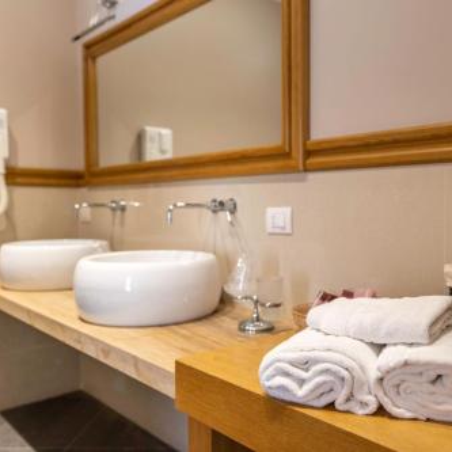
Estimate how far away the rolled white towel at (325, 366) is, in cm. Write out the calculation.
Edge pixels: (258, 375), (377, 399)
Physical size: about 18.0 cm
Apparent size = sqrt((377 - 258)^2 + (399 - 375)^2) = 121 px
Focal length: about 470 px
Distance from the camera = focal length * physical size / apparent size = 470 * 18.0 / 121 = 69.9 cm
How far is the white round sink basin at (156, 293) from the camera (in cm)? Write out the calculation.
Edge pixels: (73, 288), (221, 288)
Physical size: about 39.3 cm
Apparent size = 221 - 73 = 148 px
Distance from the camera = focal length * physical size / apparent size = 470 * 39.3 / 148 = 124.8 cm
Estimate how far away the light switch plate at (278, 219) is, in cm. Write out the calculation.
Edge pixels: (278, 206), (278, 234)
Physical size: about 8.3 cm
Apparent size = 234 - 206 = 28 px
Distance from the camera = focal length * physical size / apparent size = 470 * 8.3 / 28 = 139.3 cm
